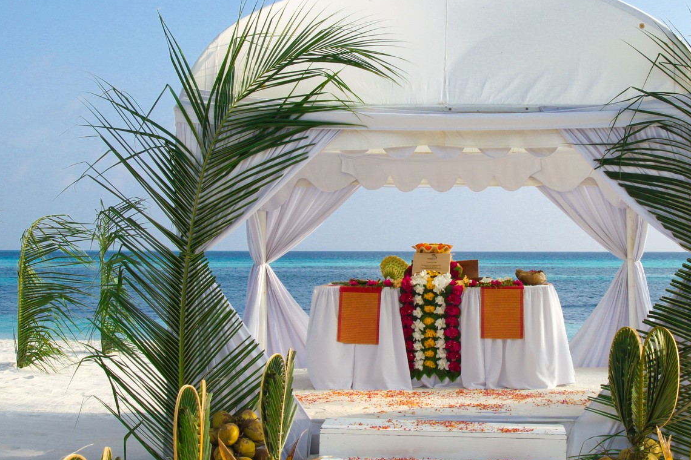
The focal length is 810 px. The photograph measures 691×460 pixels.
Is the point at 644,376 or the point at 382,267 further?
the point at 382,267

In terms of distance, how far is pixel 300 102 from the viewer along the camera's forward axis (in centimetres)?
521

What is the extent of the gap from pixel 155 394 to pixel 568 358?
386 cm

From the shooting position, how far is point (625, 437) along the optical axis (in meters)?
5.39

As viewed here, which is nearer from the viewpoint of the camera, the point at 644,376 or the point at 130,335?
the point at 644,376

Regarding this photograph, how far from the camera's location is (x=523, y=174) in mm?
8713

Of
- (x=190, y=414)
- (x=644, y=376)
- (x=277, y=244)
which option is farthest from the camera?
(x=277, y=244)

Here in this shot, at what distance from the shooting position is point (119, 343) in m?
5.11

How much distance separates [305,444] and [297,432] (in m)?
0.10

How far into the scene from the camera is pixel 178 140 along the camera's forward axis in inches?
209

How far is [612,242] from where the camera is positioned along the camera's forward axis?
28.9 ft

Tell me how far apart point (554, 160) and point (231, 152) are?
169 inches

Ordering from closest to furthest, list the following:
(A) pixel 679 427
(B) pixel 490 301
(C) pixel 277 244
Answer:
1. (A) pixel 679 427
2. (B) pixel 490 301
3. (C) pixel 277 244

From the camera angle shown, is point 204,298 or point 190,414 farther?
point 204,298

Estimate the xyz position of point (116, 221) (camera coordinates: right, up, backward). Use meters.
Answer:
(-1.43, 0.06, -5.31)

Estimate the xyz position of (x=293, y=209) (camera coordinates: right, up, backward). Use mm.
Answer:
(-573, 231, -9154)

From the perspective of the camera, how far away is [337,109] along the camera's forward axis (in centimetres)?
532

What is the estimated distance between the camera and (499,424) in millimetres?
5436

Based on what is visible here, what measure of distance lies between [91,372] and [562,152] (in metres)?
6.91

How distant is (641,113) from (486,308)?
2529 mm

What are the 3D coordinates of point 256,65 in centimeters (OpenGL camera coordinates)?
(-58, 109, -538)

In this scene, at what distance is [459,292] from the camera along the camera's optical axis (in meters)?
7.32

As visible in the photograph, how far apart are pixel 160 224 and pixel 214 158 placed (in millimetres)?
547
